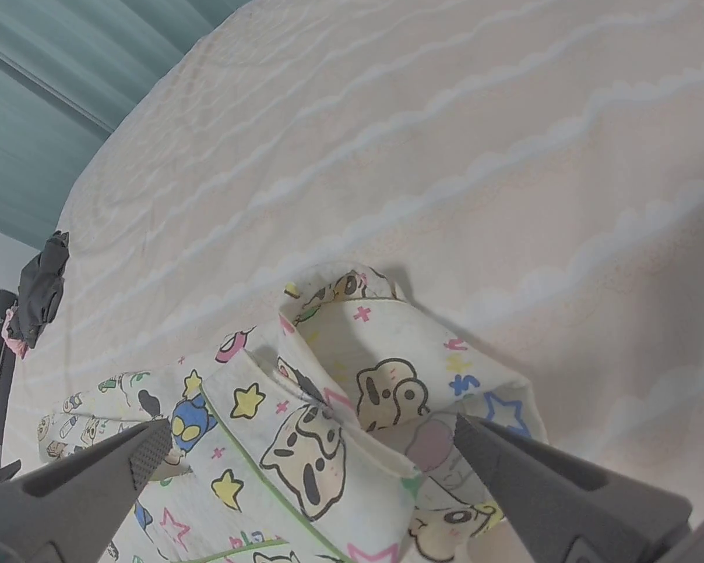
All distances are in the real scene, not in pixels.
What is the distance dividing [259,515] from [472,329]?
0.412 feet

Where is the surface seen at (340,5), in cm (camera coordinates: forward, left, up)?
(34.8, 0.2, 40.7)

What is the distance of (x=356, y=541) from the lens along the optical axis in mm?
79

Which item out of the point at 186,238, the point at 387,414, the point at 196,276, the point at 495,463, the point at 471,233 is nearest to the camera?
the point at 495,463

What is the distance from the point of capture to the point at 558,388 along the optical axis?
4.60 inches

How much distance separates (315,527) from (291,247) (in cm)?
17.3

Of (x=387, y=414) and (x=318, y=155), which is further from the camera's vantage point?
(x=318, y=155)

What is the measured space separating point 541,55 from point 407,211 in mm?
167

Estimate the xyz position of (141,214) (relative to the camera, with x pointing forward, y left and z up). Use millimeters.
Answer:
(387, 320, 104)

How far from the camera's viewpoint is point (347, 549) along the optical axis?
0.079m

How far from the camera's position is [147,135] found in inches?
22.58

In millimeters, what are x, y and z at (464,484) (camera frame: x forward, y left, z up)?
(119, -53, -90)

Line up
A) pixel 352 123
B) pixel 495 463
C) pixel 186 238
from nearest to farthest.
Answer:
pixel 495 463, pixel 352 123, pixel 186 238

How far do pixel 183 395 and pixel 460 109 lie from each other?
292mm

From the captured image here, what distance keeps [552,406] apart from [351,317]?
101 millimetres

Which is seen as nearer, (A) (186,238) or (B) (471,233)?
(B) (471,233)

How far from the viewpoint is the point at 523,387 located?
0.120 m

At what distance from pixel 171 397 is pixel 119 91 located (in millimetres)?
1658

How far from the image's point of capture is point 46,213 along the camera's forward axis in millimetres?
1479

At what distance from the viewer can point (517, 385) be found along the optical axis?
122 mm

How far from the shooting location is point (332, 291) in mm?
149

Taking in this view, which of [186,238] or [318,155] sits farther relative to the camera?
[186,238]

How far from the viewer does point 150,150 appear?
0.504 m
